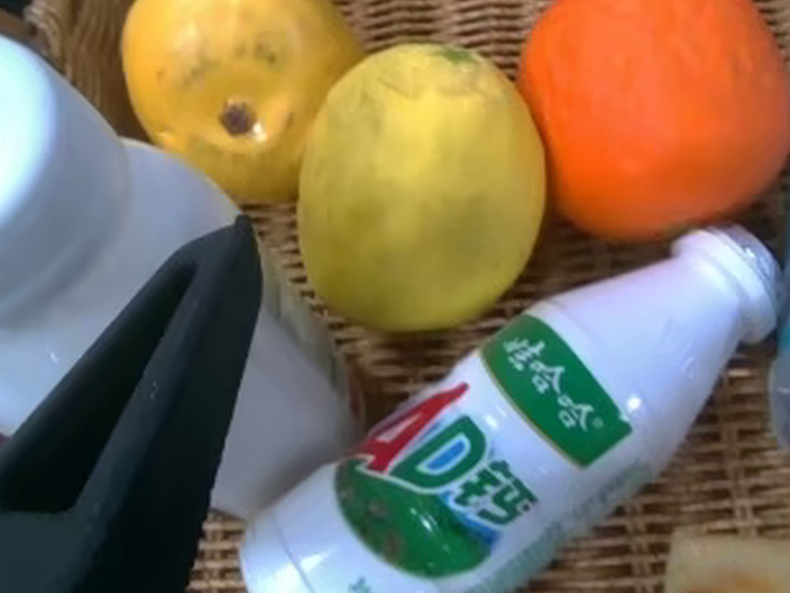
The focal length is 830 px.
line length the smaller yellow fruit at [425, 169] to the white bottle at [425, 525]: 8.0 cm.
